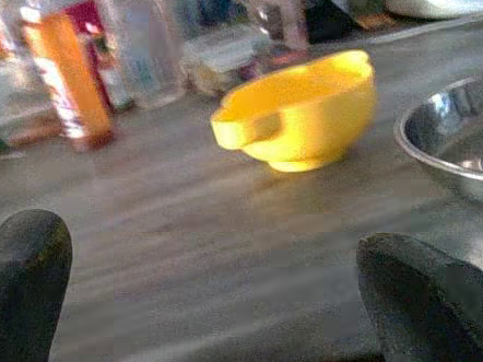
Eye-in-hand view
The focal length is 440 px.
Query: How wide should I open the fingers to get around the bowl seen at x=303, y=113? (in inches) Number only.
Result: 4.0
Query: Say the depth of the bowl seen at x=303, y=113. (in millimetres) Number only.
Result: 260
